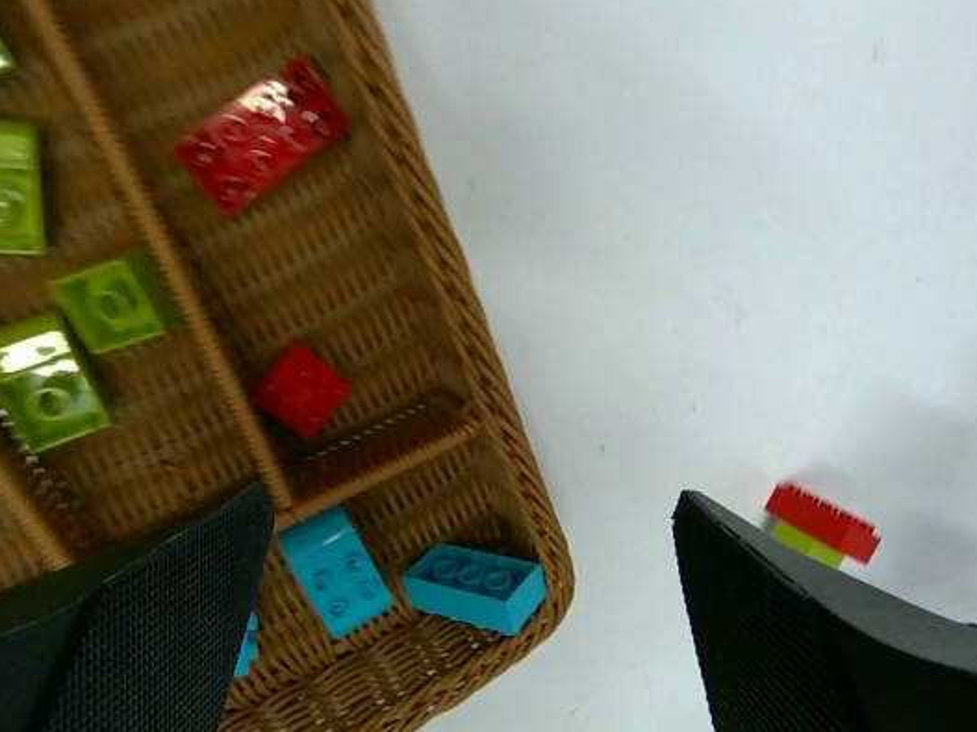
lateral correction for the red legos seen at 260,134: Left.
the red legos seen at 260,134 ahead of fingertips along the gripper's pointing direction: 186 mm.
